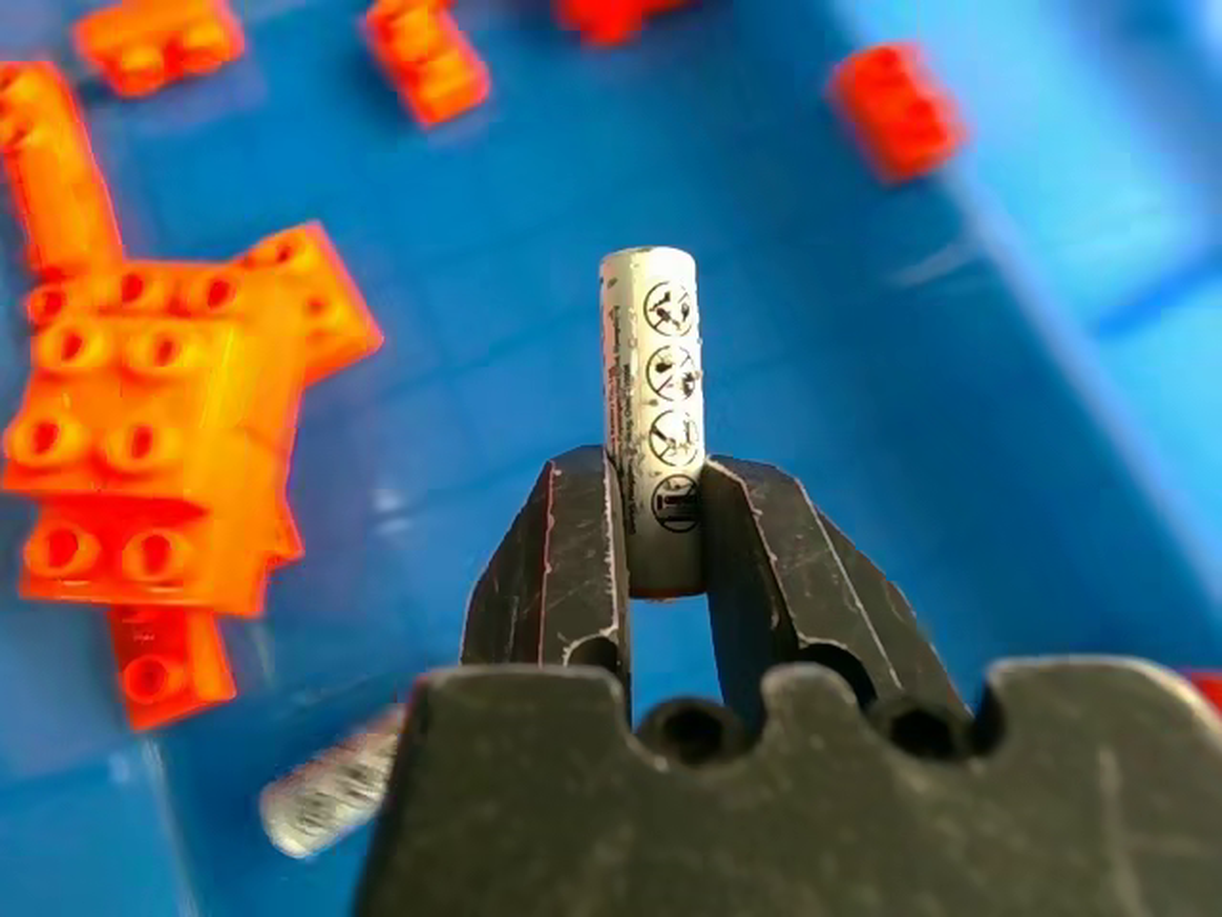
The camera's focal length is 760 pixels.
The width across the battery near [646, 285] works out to 0.014 m.
